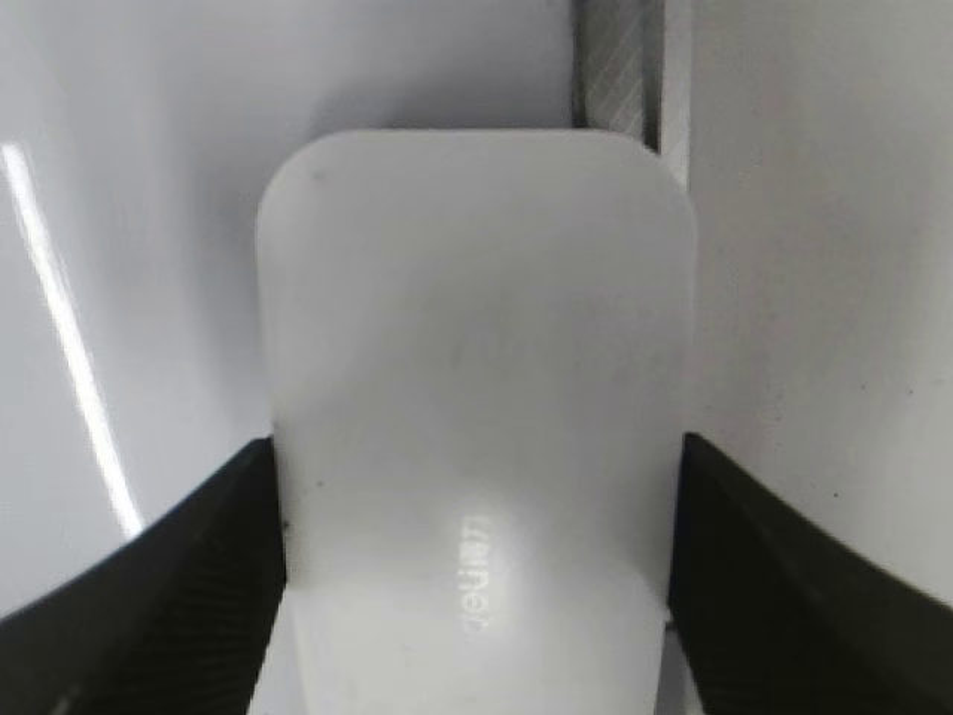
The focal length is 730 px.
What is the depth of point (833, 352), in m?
0.147
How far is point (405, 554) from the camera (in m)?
0.112
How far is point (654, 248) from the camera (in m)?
0.102
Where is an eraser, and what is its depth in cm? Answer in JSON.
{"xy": [477, 343], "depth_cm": 10.4}
